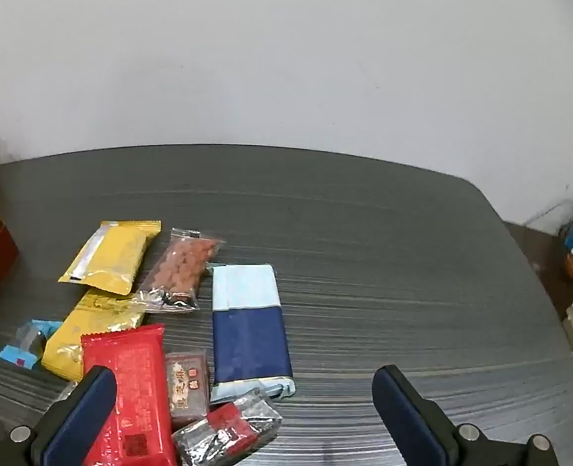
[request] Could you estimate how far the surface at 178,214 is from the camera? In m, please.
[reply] approximately 0.340 m
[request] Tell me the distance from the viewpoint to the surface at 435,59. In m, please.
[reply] approximately 0.405 m
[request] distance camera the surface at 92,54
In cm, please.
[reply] approximately 36.7 cm
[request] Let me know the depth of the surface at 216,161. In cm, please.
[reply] approximately 45.1 cm
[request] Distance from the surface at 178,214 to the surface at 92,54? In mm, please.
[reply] approximately 339 mm
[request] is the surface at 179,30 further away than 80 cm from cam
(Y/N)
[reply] N
